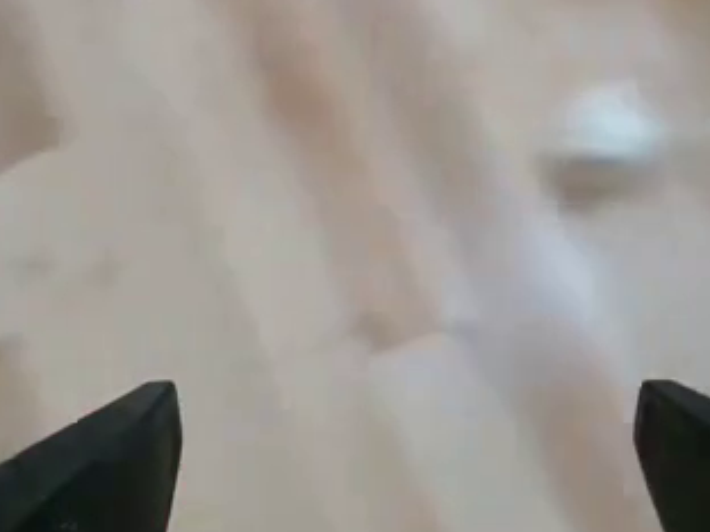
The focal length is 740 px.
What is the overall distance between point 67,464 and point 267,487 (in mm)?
230

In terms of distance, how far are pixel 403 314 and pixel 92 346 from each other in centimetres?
13.4

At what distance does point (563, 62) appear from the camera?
1.071ft

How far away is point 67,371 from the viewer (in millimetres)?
312

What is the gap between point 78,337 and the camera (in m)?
0.315

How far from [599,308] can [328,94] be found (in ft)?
0.486

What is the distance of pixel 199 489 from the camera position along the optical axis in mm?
297

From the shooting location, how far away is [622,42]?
12.86 inches

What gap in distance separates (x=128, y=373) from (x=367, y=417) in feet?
0.337

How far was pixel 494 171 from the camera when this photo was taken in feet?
1.043

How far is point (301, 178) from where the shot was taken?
32.4cm

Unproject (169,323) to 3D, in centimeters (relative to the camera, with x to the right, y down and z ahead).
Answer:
(-7.9, 2.5, 31.4)

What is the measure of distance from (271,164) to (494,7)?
0.122m

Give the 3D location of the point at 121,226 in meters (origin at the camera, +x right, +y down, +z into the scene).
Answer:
(-0.103, -0.017, 0.325)

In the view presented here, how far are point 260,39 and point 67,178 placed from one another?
0.108 m

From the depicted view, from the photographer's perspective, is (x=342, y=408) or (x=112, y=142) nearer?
(x=342, y=408)

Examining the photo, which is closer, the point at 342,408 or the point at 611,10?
the point at 342,408

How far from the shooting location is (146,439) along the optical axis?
0.295ft

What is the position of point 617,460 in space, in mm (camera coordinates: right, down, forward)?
(103, 76, 288)

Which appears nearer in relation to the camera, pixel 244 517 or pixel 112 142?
pixel 244 517

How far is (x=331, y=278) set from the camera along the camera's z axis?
0.313 meters
